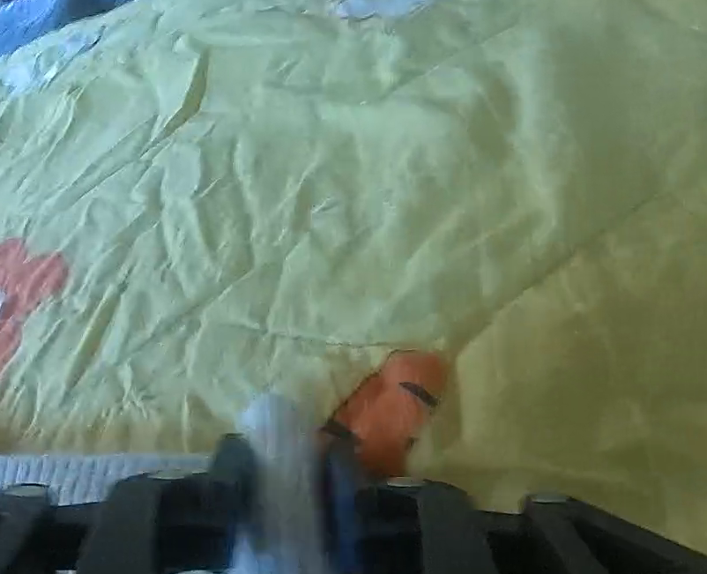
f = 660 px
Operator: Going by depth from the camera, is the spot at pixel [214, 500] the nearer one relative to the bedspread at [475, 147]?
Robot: Yes
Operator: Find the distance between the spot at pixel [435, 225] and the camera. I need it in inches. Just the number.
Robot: 8.3
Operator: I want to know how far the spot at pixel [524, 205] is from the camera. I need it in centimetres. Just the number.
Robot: 20.4
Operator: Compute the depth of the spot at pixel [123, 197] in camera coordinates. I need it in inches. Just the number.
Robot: 11.3
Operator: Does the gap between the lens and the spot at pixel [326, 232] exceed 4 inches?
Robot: Yes
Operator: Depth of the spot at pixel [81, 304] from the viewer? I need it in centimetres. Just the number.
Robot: 24.1
